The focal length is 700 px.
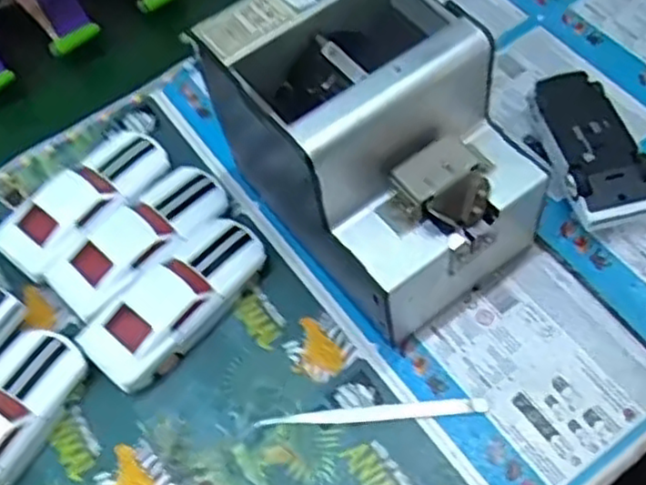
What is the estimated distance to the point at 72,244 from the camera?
1.602ft

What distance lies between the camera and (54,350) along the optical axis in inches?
18.21

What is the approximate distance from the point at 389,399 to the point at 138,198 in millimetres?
235

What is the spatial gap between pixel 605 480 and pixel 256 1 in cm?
34.2

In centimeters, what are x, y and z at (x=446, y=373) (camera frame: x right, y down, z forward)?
(7.8, 8.3, 43.6)

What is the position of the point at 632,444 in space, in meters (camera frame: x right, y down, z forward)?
(0.183, 0.119, 0.398)

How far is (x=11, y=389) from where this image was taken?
45.0 centimetres

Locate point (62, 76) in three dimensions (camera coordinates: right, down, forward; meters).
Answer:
(-0.238, -0.150, 0.672)

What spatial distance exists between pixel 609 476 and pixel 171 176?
358mm

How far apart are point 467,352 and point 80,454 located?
25.3 centimetres

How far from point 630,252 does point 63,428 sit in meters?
0.389

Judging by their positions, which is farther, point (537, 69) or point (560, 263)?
point (537, 69)

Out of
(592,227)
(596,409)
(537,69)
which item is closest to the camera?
(596,409)

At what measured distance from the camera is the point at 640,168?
0.448m

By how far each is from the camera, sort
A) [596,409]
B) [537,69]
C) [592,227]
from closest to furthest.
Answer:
[596,409]
[592,227]
[537,69]

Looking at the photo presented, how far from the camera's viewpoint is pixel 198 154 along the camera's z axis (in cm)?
56.5

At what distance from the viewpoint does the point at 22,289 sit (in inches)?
20.12

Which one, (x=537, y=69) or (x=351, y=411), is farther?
(x=537, y=69)

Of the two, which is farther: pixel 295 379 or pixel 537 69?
pixel 537 69

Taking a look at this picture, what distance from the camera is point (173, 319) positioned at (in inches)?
17.59

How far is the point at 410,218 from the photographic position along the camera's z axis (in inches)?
15.77

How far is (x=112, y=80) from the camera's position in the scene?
0.684 meters

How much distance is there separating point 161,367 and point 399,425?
158mm
